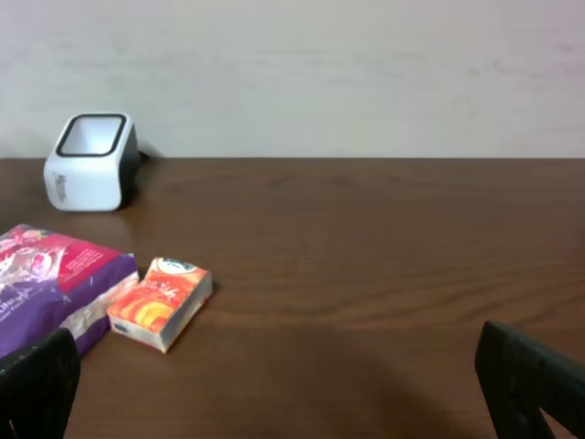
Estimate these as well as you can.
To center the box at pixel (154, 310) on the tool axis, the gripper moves 3.5in left and 4.5in down.
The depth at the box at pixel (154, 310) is 11.6in.
